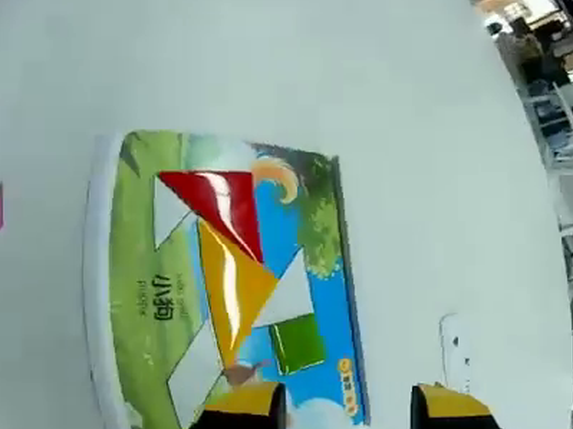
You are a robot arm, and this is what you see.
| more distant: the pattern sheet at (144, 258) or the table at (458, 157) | table |
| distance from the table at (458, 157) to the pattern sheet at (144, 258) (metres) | 0.39 |
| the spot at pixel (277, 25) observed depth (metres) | 0.27 |
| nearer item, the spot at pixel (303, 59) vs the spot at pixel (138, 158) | spot at pixel (138, 158) |
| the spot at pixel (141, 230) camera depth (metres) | 0.16 |
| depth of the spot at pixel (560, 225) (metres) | 1.29 |
